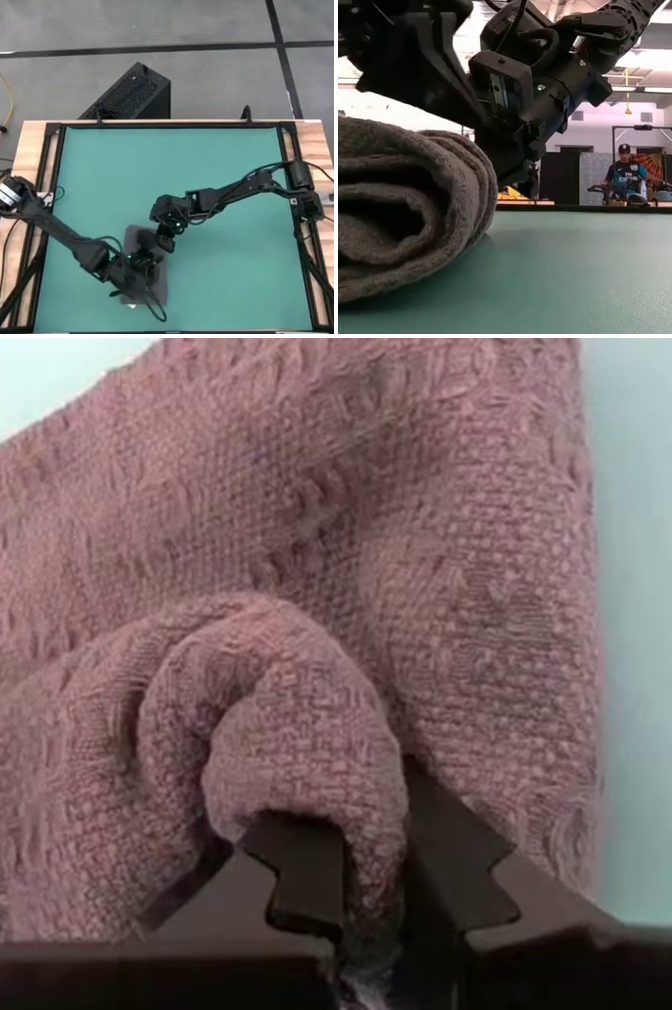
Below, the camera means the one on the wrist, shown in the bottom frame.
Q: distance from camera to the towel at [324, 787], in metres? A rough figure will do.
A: Around 0.09 metres.
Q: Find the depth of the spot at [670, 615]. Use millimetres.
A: Around 132 millimetres.
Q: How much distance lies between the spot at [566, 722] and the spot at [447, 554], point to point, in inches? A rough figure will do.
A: Around 1 inch.
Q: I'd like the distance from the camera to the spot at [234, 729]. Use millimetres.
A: Around 98 millimetres.
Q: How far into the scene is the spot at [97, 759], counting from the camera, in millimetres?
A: Around 116 millimetres.
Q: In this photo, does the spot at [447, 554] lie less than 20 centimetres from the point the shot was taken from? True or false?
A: True.
